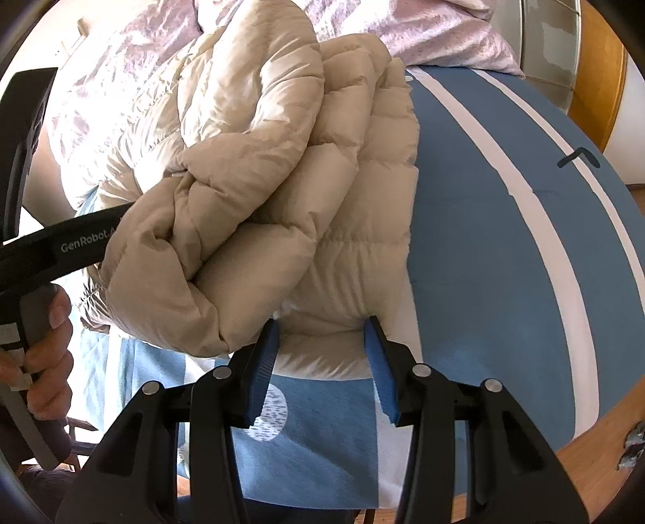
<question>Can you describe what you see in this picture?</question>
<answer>A bunched-up puffy beige item lies on a bed with a blue and white striped sheet, with black gripper jaws in front of it and a hand holding a black handle at the left.</answer>
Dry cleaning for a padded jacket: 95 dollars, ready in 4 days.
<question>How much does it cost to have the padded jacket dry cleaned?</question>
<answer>Dry cleaning the padded jacket costs 95 dollars.</answer>
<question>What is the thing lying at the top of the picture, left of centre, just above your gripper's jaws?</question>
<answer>It is a bunched-up puffy quilted item, like a padded jacket or quilt.</answer>
<question>What's the depth of the spot at pixel [275, 110] in this frame?</question>
<answer>88 mm</answer>
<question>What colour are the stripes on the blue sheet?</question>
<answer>The stripes on the sheet are white.</answer>
